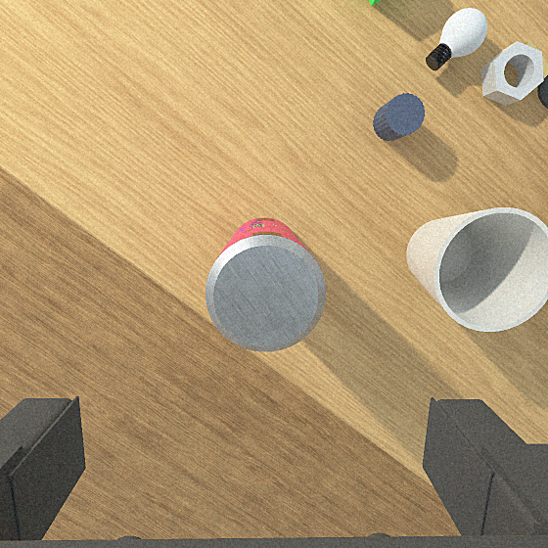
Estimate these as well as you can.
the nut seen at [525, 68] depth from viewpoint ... 10.7 inches
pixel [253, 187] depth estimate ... 11.4 inches
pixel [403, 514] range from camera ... 44.5 inches
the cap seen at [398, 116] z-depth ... 10.0 inches
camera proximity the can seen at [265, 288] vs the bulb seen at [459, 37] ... the can
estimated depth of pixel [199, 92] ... 10.9 inches
